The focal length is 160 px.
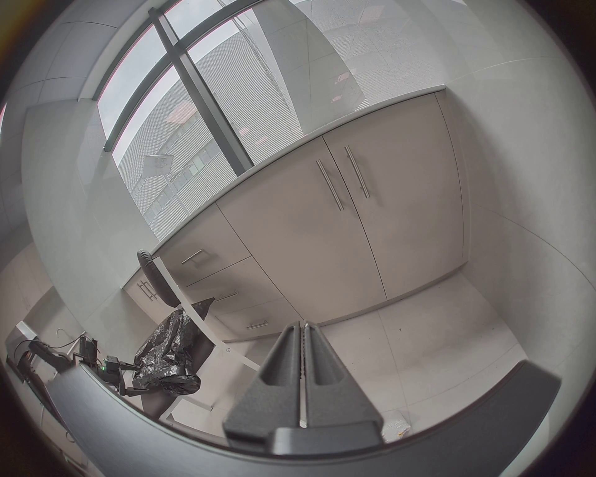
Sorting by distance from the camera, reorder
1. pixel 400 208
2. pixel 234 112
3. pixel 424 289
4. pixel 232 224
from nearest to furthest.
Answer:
pixel 400 208
pixel 232 224
pixel 424 289
pixel 234 112

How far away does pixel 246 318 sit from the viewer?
72.9cm

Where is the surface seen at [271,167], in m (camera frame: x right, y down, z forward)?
(-0.071, -0.194, 0.418)

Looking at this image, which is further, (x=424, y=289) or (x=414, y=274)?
(x=424, y=289)

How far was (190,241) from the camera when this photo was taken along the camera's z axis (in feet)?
1.801

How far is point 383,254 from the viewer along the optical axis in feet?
1.667

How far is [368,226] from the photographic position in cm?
47.0

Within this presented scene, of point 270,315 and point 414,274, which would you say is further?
point 270,315

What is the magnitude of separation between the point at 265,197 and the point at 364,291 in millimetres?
502

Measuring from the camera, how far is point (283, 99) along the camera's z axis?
28.66 inches

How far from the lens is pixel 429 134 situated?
0.323 metres

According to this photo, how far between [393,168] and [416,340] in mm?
640

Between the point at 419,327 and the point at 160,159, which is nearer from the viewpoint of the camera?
the point at 419,327

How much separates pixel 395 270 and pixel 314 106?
915 millimetres

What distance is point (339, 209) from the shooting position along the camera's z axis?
0.456 metres

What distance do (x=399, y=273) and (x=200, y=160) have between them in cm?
122.0

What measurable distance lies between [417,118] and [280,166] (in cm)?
41.1

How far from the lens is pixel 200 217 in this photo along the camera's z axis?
49.9cm

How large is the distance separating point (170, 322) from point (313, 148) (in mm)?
746

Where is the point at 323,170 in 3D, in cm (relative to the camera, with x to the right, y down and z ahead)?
(6.7, -17.7, 39.6)

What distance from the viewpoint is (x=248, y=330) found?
0.782 meters

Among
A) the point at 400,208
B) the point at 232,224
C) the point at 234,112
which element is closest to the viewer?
the point at 400,208

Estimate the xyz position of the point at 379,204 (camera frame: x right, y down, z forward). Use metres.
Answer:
(0.241, -0.098, 0.436)
